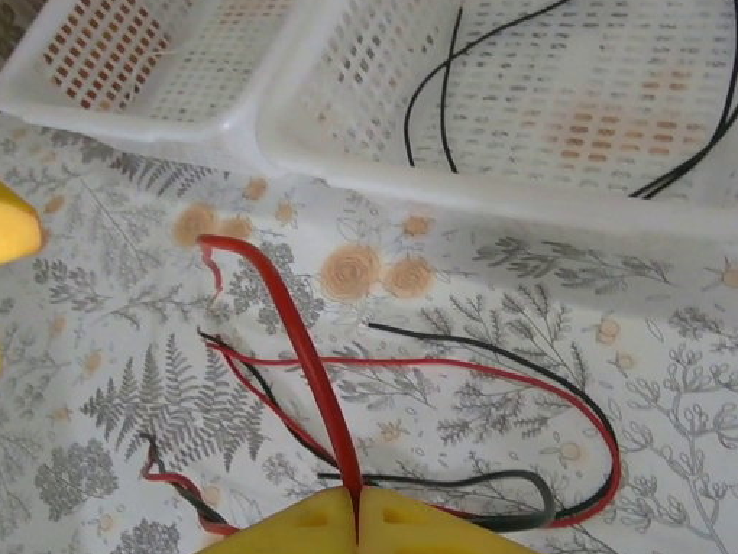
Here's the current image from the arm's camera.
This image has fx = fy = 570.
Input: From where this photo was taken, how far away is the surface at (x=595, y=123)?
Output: Maybe 357 mm.
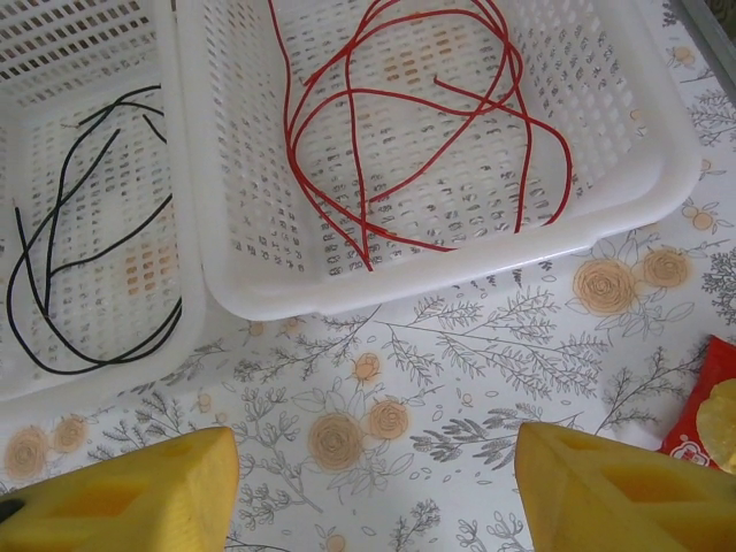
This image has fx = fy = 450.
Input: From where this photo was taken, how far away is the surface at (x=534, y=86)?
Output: Maybe 337 mm.
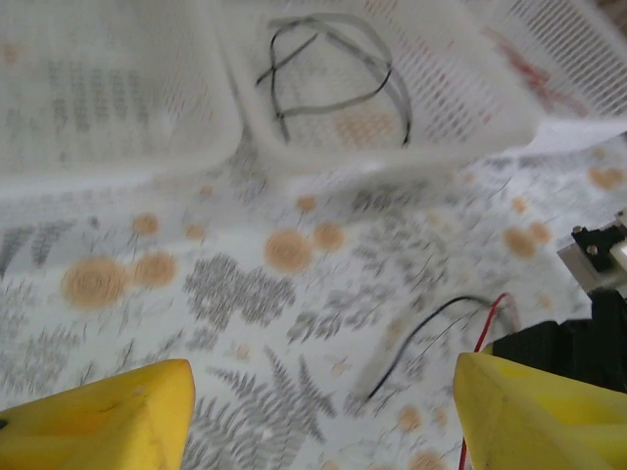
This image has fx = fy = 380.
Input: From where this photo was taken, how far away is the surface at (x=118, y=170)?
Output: Maybe 200 mm.
